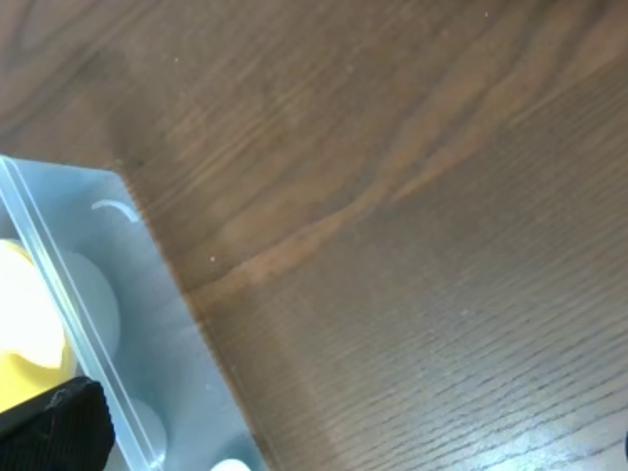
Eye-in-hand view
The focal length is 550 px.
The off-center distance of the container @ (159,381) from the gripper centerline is 14 cm left.
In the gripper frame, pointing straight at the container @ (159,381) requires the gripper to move down.
